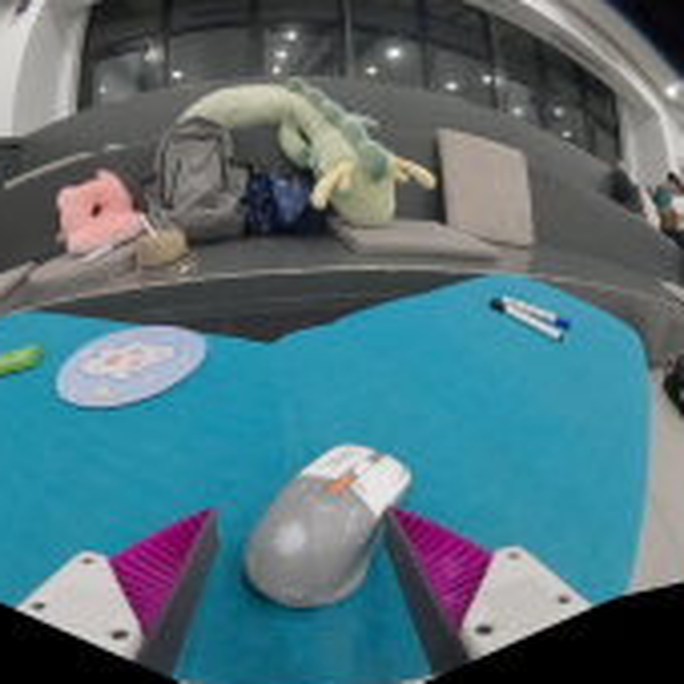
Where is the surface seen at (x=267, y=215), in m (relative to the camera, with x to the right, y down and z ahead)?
(-0.231, -0.417, 1.078)

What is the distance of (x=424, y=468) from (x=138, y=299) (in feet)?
2.24

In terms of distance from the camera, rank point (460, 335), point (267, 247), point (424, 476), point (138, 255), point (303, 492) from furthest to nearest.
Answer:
point (267, 247)
point (138, 255)
point (460, 335)
point (424, 476)
point (303, 492)

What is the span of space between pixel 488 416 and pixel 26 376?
0.57 m

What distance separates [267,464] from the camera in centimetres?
25.2

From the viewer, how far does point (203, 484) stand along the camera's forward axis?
0.23 m

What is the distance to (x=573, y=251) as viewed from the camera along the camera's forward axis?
160.2cm

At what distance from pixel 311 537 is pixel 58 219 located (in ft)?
4.78

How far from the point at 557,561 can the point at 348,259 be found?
765 millimetres

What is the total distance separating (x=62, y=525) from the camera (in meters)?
0.17

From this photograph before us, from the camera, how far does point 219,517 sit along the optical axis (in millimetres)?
203

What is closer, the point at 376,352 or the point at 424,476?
the point at 424,476

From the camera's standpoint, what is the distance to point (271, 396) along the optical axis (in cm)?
33.2

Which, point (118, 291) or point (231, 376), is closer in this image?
point (231, 376)

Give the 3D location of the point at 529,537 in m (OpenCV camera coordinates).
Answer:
(0.138, 0.131, 0.194)

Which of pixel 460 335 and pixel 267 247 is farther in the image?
pixel 267 247

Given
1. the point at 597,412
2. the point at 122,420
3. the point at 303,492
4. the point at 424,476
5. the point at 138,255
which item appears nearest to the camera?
the point at 303,492

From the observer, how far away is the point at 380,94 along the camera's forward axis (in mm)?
1545

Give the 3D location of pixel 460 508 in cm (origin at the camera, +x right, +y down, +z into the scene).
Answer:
(8.8, 11.5, 22.0)

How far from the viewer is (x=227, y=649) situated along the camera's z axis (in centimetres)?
12.1

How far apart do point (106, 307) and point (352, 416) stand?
64.7 cm

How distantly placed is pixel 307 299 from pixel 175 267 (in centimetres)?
35.2

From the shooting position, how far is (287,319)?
0.78 m
